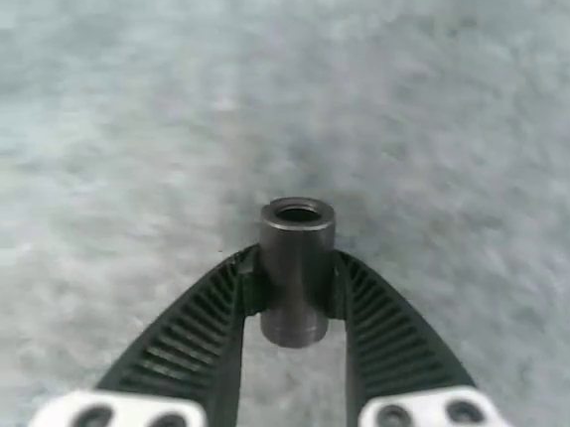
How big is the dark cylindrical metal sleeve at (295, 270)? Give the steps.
Physical span ≈ 3.9 cm
Edge pixels: (293, 347), (298, 198)
Apparent span = √((298 − 293)² + (347 − 198)²) = 149 px
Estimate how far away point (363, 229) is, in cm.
12.9
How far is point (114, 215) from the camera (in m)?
0.129
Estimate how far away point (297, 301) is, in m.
0.112
